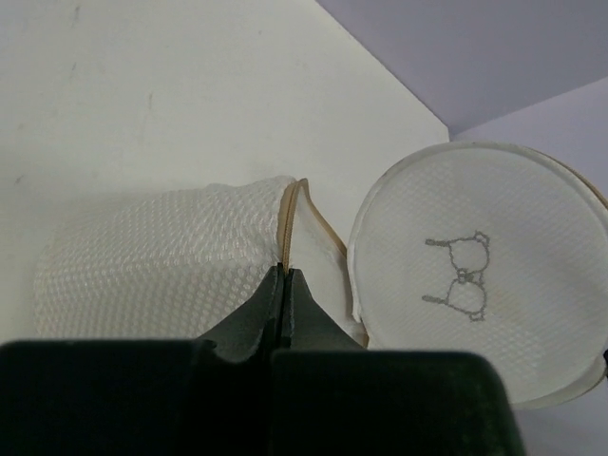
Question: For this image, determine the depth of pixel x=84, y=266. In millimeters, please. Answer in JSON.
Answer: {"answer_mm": 237}

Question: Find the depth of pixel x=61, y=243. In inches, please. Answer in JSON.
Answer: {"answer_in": 10}

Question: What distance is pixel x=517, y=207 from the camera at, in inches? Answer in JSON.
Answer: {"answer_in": 8}

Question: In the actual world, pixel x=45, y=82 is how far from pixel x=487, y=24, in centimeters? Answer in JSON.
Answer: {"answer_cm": 67}

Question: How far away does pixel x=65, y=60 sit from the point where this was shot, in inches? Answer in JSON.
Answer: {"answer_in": 12}

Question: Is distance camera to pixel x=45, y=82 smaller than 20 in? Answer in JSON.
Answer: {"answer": true}

